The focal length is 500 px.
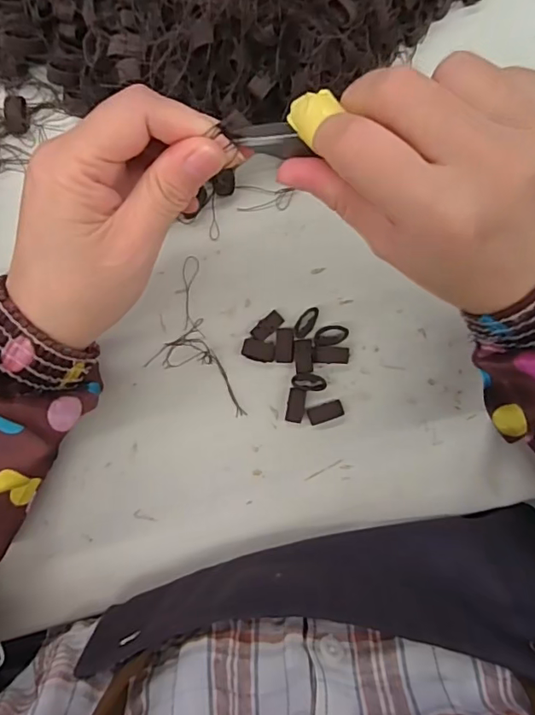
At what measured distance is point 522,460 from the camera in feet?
0.97

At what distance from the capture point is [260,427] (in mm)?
302

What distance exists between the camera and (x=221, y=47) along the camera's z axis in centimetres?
25.9

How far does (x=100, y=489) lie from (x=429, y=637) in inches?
7.71

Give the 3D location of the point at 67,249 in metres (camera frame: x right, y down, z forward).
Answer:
(-0.077, -0.042, 0.196)

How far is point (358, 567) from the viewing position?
0.841ft

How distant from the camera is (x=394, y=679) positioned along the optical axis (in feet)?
0.76

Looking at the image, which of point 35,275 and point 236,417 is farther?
point 236,417

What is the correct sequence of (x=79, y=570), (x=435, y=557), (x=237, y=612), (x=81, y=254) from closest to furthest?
(x=81, y=254)
(x=237, y=612)
(x=435, y=557)
(x=79, y=570)

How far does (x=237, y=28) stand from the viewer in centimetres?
25.1

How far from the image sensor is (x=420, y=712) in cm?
21.0

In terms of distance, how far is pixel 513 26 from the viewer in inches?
11.85

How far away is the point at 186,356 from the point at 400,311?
133mm

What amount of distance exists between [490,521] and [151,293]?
0.795 feet

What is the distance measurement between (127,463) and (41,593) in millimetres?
93

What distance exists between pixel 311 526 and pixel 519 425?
135 mm

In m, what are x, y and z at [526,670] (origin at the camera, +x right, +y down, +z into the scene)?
(0.114, 0.138, 0.216)

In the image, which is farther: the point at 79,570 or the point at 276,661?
the point at 79,570

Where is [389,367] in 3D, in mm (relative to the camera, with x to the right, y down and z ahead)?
(74, 6, 301)

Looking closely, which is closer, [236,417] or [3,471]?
[3,471]

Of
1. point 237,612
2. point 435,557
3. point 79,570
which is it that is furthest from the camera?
point 79,570

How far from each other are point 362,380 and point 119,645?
0.618 ft

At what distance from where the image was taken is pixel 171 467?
0.992 feet
